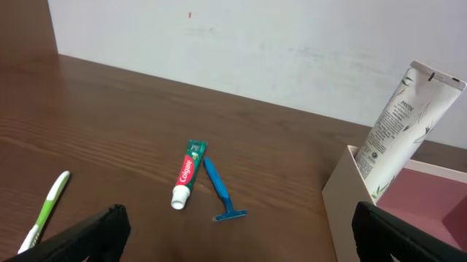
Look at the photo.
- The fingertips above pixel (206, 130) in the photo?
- no
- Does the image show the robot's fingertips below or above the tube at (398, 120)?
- below
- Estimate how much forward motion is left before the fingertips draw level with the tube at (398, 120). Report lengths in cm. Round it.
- 16 cm
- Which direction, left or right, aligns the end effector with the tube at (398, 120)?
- right
